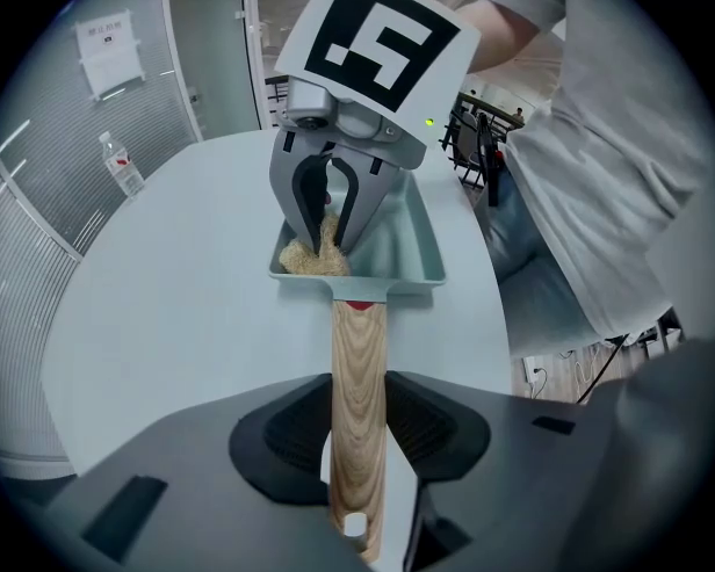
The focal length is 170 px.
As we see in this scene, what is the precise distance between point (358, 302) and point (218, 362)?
14.3 centimetres

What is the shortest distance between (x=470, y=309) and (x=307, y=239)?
0.187 m

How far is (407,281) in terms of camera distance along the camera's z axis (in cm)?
14.6

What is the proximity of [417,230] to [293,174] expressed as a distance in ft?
0.499

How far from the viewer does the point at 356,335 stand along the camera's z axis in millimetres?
110

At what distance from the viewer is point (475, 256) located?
0.209 metres

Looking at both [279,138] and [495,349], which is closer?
[279,138]

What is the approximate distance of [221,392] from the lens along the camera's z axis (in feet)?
0.388

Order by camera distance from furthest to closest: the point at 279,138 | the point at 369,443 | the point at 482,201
the point at 482,201, the point at 279,138, the point at 369,443

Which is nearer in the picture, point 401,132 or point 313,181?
point 401,132

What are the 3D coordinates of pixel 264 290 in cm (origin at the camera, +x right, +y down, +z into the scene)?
(-9.6, 0.5, 16.9)

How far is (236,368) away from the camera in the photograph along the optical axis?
131mm

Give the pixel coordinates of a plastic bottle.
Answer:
(120, 166)

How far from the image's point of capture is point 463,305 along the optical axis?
0.175m

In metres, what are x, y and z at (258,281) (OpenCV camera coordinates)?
(-0.106, -0.005, 0.173)

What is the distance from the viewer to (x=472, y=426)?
39mm

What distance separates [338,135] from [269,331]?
167 mm

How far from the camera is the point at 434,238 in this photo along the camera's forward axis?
0.167m

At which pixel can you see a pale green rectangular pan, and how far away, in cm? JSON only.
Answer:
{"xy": [419, 250], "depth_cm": 19.6}
